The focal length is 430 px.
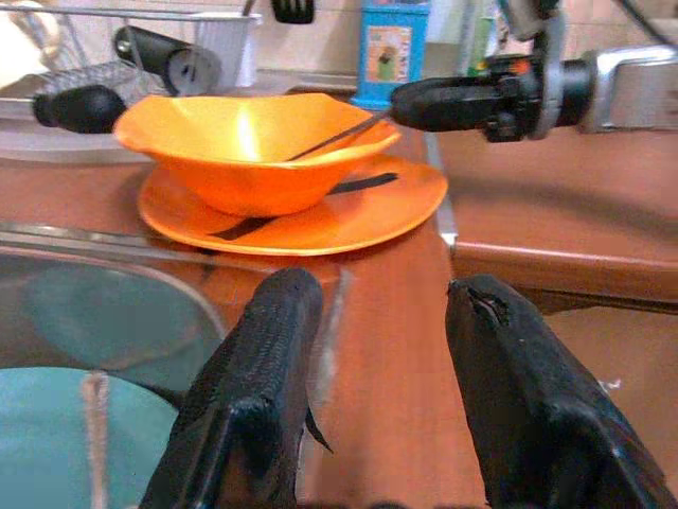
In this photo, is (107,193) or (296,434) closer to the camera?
(296,434)

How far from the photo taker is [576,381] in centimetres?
6.3

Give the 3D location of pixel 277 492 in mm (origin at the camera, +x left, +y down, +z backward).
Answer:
(10, 36, -65)

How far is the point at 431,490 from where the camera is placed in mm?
151

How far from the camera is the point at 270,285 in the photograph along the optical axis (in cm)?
8.7

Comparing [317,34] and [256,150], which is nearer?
[256,150]

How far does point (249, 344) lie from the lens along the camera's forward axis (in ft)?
0.23

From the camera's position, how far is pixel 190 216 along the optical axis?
0.29 meters

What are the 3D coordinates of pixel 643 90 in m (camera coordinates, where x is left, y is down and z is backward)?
(-0.199, -0.111, -0.282)

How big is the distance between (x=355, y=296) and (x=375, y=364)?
0.167 ft

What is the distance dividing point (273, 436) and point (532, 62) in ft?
1.04

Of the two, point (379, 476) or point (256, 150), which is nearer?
point (379, 476)

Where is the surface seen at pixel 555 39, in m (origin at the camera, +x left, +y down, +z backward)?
(-0.140, -0.145, -0.281)

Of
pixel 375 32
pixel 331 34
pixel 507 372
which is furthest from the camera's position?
pixel 331 34

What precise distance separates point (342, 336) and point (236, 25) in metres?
0.54

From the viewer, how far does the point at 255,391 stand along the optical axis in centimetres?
6.1

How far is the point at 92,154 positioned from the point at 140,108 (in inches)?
4.18

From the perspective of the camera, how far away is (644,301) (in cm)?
32.8

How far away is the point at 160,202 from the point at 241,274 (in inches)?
3.62

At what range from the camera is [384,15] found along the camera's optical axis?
60.7cm

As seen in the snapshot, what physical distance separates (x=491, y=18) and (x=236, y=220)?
535 millimetres

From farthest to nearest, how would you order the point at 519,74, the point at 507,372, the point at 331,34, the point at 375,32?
the point at 331,34
the point at 375,32
the point at 519,74
the point at 507,372

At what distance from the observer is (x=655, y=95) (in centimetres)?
28.2
